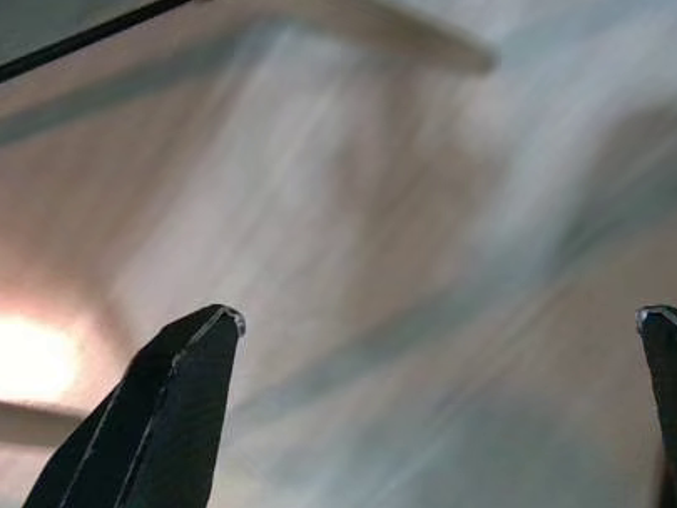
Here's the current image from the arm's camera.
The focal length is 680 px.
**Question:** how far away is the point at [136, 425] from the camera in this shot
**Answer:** 8.0 cm

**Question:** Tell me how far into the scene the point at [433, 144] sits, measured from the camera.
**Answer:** 49.3 cm

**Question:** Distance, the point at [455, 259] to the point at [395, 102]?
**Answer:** 12.5 cm

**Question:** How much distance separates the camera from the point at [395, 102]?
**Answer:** 50.5 cm

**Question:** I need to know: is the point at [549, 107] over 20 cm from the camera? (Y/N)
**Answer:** Y

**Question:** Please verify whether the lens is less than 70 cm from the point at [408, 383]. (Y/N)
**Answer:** Y

